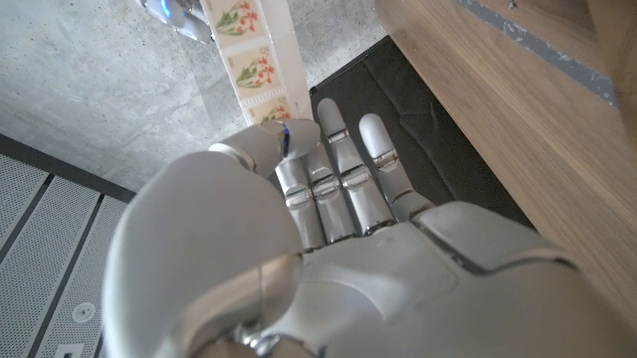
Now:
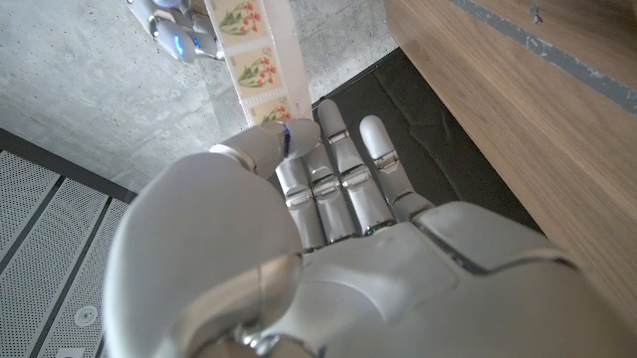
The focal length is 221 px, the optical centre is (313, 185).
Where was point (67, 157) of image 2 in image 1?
[55, 155]
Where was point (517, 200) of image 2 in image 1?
[499, 183]
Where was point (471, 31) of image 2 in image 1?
[454, 17]
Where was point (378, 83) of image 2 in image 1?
[368, 72]
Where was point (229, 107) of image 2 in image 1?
[219, 100]
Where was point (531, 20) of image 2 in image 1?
[507, 6]
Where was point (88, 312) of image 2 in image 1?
[85, 309]
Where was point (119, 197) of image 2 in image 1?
[112, 194]
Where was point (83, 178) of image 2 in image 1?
[73, 176]
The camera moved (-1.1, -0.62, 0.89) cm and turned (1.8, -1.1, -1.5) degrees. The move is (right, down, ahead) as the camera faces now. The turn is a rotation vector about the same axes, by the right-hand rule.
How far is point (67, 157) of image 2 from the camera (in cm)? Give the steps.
Same point in image 1: (55, 155)
Lens distortion: small
Corrected for the turn = (55, 155) rotated by (-1.8, 1.1, 1.5) degrees = (67, 156)
Parallax in y = 156 - 157 = -1 px, too small to triangulate
Depth by eye ≈ 108.0 cm
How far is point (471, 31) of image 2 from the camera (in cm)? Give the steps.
Same point in image 1: (454, 17)
Lens distortion: small, but non-square pixels can throw off triangulation
Depth by eye ≈ 37.0 cm
